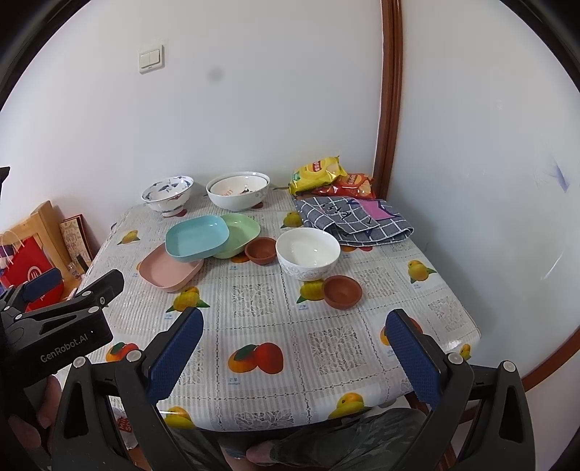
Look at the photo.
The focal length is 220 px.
(1) Not the pixel distance, the real one: how far is the plates at x=198, y=239 from point x=272, y=232?
A: 29 cm
B: 46 cm
C: 12 cm
D: 18 cm
Solution: D
(2) Tell me how far into the scene the plates at x=198, y=239 sits, measured from the camera.
A: 230 cm
B: 22 cm
C: 48 cm
D: 105 cm
Solution: C
(3) Please report the distance between the lens and point x=169, y=112.
A: 19 cm
B: 55 cm
C: 11 cm
D: 32 cm
Solution: B
(4) Please tell me the depth of point x=273, y=304 as seen from the camera.
A: 38 cm
B: 22 cm
Solution: A
(5) distance camera the white bowl at x=308, y=257
A: 95 cm
B: 46 cm
Solution: B
(6) please estimate depth for point x=251, y=278
A: 44 cm
B: 98 cm
C: 65 cm
Solution: A
(7) the depth at point x=182, y=270?
A: 64 cm
B: 92 cm
C: 133 cm
D: 44 cm
Solution: D
